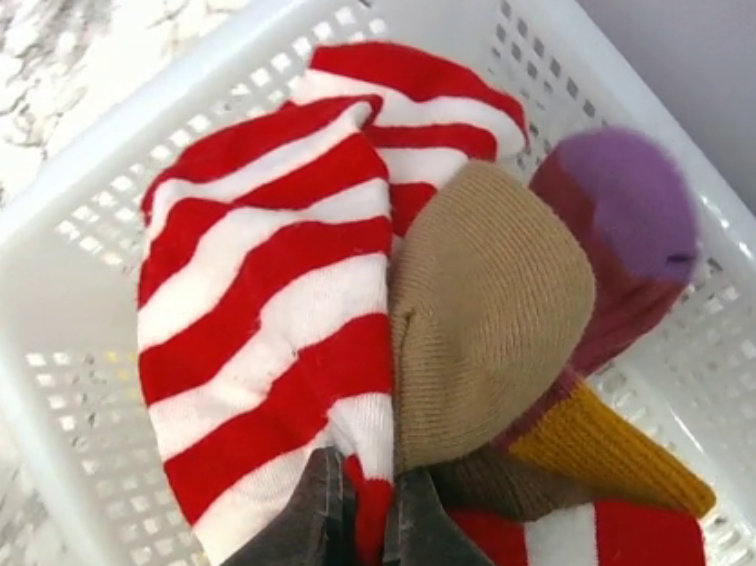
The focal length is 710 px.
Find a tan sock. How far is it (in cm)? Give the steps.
Position in the image: (494, 289)
Endpoints: (487, 163), (497, 431)
Size in the image = sqrt((497 - 487)^2 + (431 - 163)^2) = 268 px
True size: about 5.2 cm
Depth = focal length * true size / size in the image = 710 * 5.2 / 268 = 13.8 cm
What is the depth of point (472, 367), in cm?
12.9
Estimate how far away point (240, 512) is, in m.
0.14
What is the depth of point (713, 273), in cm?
25.1
